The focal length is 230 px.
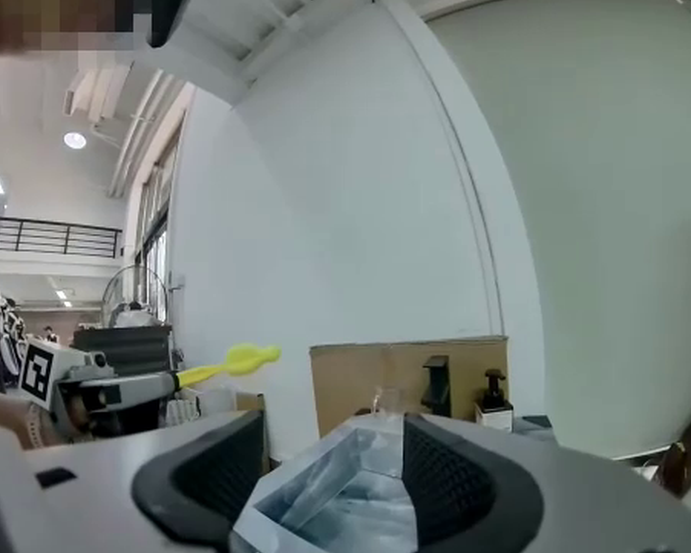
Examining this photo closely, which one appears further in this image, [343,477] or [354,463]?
[354,463]

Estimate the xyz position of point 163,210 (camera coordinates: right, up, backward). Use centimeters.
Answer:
(-248.8, 97.9, -264.3)

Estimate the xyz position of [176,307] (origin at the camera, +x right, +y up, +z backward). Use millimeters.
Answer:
(-1377, -223, -1605)

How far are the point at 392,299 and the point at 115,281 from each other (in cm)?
602.2

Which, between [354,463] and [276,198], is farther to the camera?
[276,198]

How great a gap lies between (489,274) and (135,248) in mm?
6036

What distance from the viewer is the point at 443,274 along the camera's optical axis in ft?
2.05

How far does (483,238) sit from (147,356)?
1.45m

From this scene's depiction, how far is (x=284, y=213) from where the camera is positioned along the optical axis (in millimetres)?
990

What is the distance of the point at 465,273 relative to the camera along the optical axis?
23.37 inches

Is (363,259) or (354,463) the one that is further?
(363,259)

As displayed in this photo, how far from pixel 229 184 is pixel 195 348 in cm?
112.2

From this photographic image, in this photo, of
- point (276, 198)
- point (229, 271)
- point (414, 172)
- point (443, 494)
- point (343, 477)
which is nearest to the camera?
point (443, 494)

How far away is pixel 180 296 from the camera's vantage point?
1582 mm

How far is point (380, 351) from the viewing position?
0.65 m

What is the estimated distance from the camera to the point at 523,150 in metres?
0.55

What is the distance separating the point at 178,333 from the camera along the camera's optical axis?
1.55 m

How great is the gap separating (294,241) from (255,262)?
0.895 feet

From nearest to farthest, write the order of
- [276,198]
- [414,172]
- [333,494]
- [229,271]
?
[333,494] < [414,172] < [276,198] < [229,271]

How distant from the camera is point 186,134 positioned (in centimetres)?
209.7

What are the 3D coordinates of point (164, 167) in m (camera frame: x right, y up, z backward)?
(-3.328, 2.148, -3.479)

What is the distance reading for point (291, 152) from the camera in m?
1.01

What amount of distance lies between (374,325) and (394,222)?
328 mm
